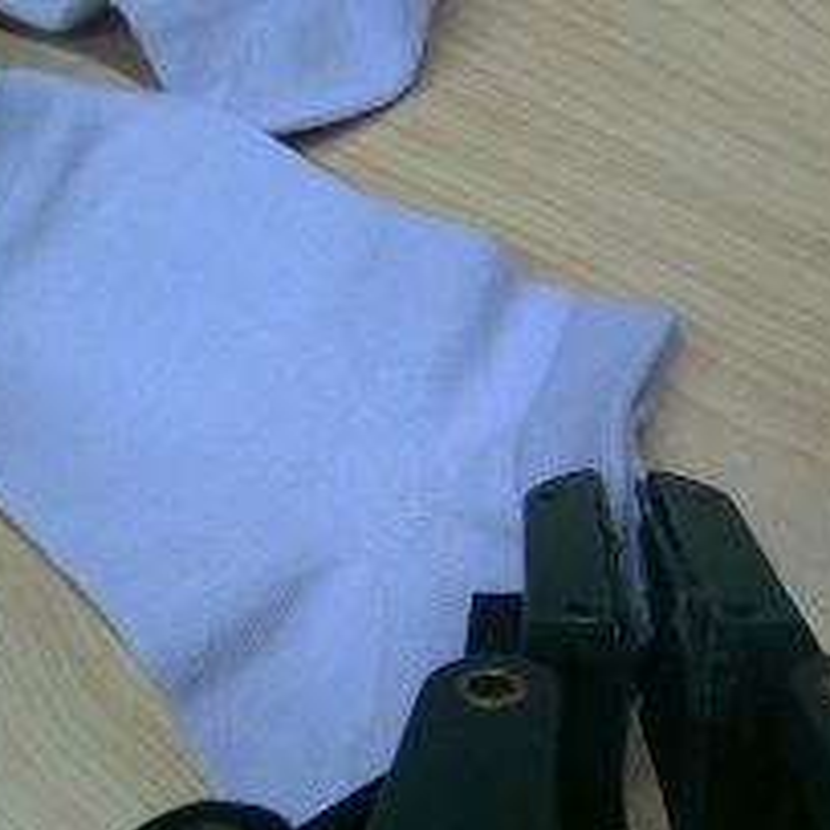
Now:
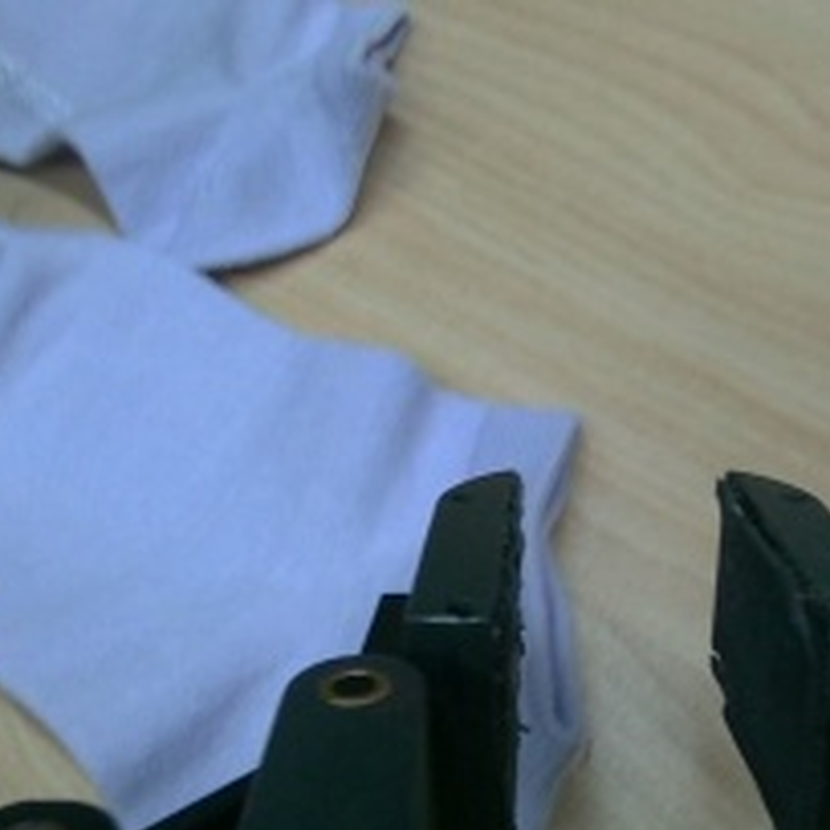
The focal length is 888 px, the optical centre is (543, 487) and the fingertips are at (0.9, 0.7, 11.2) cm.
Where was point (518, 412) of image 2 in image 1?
[610, 305]
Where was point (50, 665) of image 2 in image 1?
[104, 547]
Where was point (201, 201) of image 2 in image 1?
[255, 61]
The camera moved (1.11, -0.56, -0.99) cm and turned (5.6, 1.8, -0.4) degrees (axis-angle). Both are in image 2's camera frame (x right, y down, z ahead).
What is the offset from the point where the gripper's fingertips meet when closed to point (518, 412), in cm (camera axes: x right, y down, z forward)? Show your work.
Match in image 1: (610, 305)
Lens distortion: small
Without the rotation = (610, 305) rotated by (-5.6, -1.8, 0.4) degrees = (582, 395)
Parallax in x = 582 − 518 = 64 px
Pixels from centre = 582 − 543 = 39 px
Depth = (focal length × move right − pixels from centre × move ahead) ÷ parallax = (888 × 1.11 − 39 × (-0.99)) ÷ 64 = (985.68 − (-38.61)) ÷ 64 = 1024.29 ÷ 64 = 16.0 cm
Right of the camera = (x − centre x) × depth ÷ focal length = (518 − 543) × 16.0 ÷ 888 = -0.5 cm
Down from the camera = (y − centre y) × depth ÷ focal length = (412 − 487) × 16.0 ÷ 888 = -1.4 cm
Offset = (right, down, depth) − fingertips = (-0.5, -1.4, 16.0) − (0.9, 0.7, 11.2) = (-1.4, -2.1, 4.8) cm
Between the fingers? no
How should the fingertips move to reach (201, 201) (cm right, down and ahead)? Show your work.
Match in image 1: (255, 61)
Lens distortion: small
Without the rotation = (255, 61) rotated by (-5.6, -1.8, 0.4) degrees = (239, 158)
Parallax in y = 158 − 201 = -43 px
Pixels from centre = 158 − 487 = -329 px
Depth = (focal length × move down − pixels from centre × move ahead) ÷ parallax = (888 × (-0.56) − (-329) × (-0.99)) ÷ (-43) = (-497.28 − 325.71) ÷ (-43) = -822.99 ÷ (-43) = 19.1 cm
Right of the camera = (x − centre x) × depth ÷ focal length = (201 − 543) × 19.1 ÷ 888 = -7.4 cm
Down from the camera = (y − centre y) × depth ÷ focal length = (201 − 487) × 19.1 ÷ 888 = -6.2 cm
Offset = (right, down, depth) − fingertips = (-7.4, -6.2, 19.1) − (0.9, 0.7, 11.2) = (-8.3, -6.9, 7.9) cm
Between the fingers? no
